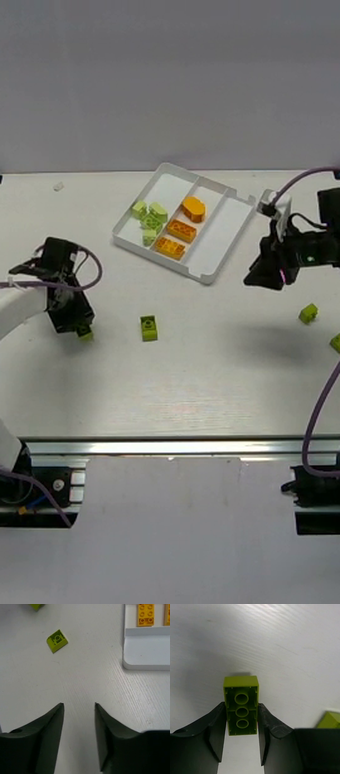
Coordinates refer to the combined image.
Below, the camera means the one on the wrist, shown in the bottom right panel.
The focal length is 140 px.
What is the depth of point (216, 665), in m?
0.14
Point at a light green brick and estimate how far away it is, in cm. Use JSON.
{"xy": [241, 689], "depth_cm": 12.9}
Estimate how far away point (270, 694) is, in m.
0.17
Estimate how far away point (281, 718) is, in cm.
19.1
